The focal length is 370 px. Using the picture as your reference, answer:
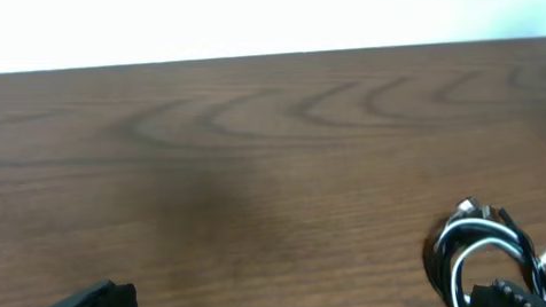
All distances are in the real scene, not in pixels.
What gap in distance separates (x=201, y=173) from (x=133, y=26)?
0.18m

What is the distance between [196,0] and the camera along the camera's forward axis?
42.2 cm

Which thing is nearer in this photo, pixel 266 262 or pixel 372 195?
pixel 266 262

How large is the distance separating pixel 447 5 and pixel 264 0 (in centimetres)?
25.8

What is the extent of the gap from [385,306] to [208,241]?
17.5 cm

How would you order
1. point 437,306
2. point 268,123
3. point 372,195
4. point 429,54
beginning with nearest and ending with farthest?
point 437,306
point 372,195
point 268,123
point 429,54

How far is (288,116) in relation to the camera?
0.45 metres

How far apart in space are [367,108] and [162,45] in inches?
10.20

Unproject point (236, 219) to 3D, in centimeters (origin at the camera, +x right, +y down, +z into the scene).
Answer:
(-3.4, 6.4, 36.5)

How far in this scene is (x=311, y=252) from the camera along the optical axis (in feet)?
1.15

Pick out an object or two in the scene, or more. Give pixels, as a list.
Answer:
- cables [484, 231]

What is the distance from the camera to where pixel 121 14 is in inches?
16.46

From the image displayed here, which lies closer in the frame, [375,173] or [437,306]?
[437,306]

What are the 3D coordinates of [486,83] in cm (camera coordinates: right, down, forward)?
(30.9, -10.2, 51.7)

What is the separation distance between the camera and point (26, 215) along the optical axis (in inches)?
13.80

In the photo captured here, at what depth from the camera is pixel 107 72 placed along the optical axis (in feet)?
1.50

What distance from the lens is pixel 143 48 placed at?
457 mm

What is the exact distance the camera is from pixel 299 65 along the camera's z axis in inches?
19.56
